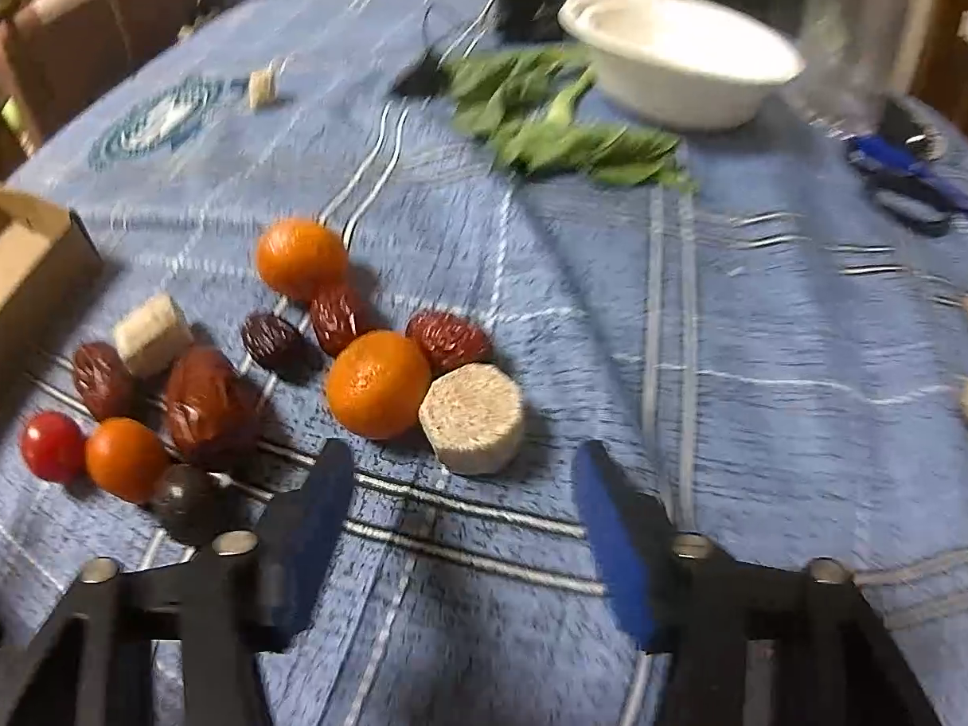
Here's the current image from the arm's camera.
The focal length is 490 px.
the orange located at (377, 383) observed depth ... 13.5 centimeters
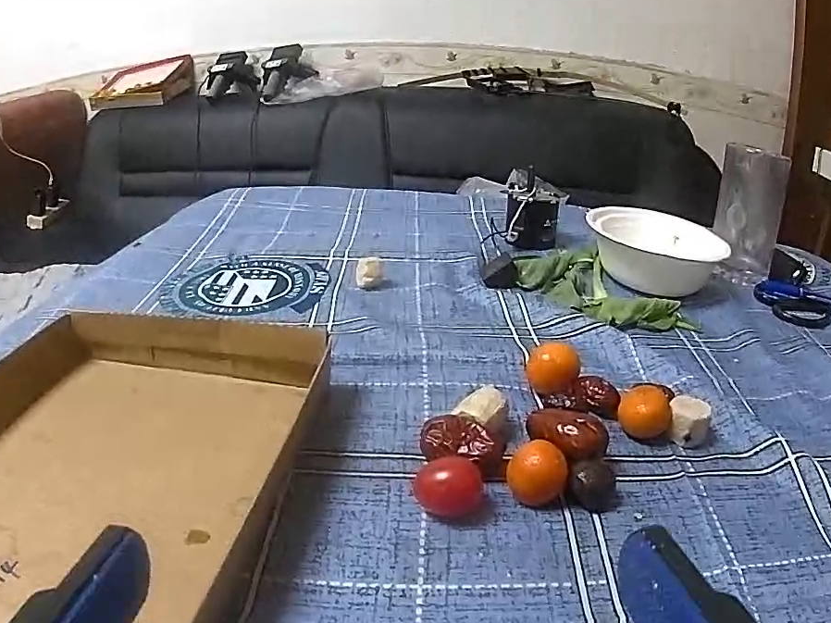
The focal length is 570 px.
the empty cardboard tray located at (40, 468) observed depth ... 26.8 centimeters
